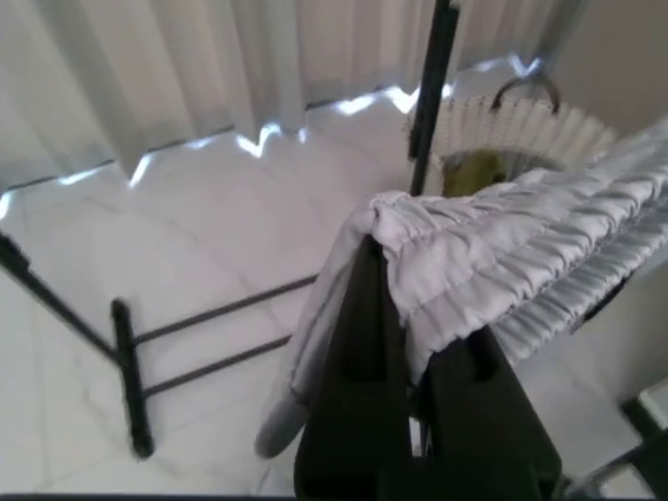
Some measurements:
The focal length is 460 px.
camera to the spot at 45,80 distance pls 1.202 m
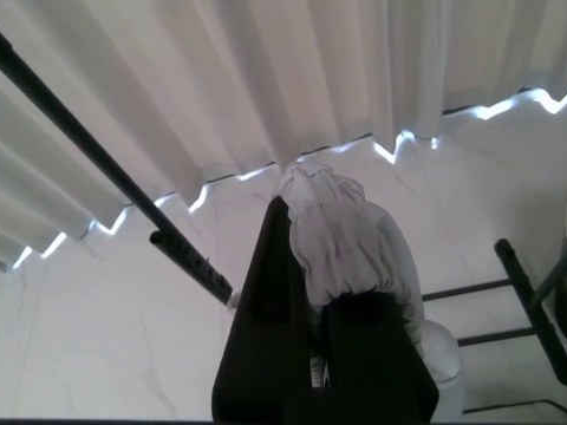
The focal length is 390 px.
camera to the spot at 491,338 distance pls 1.057 m
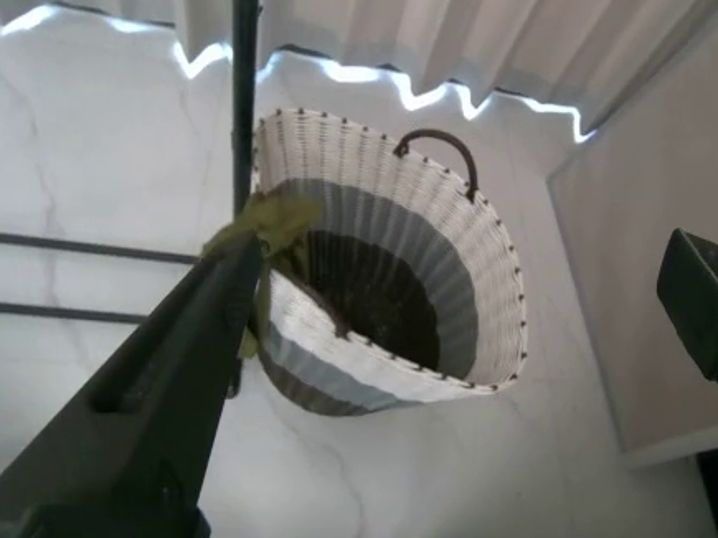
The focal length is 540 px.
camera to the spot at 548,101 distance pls 1.610 m
